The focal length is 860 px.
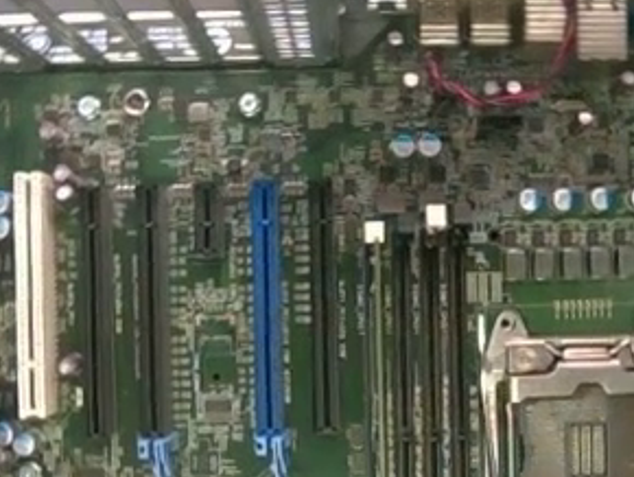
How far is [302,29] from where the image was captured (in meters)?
0.28

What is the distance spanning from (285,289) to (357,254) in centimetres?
2.9

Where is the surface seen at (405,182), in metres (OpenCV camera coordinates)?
(0.033, -0.020, 0.319)

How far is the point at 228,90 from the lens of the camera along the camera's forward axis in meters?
0.32

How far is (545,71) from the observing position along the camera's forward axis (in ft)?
1.05

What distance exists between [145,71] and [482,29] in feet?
0.41

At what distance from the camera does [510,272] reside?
12.25 inches

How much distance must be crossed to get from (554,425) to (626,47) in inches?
5.66

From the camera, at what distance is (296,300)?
318mm

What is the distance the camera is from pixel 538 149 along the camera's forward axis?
31.8 cm

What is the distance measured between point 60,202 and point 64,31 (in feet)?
0.23

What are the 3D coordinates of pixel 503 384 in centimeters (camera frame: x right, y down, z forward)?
(6.9, 5.4, 31.1)

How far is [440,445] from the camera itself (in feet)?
1.02

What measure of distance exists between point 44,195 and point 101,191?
0.02 m

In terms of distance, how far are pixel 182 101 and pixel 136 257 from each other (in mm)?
60

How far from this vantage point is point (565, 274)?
0.31 metres

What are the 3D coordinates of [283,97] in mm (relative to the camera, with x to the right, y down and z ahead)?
(-12, -52, 323)

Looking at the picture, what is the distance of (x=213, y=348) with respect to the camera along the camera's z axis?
1.046ft
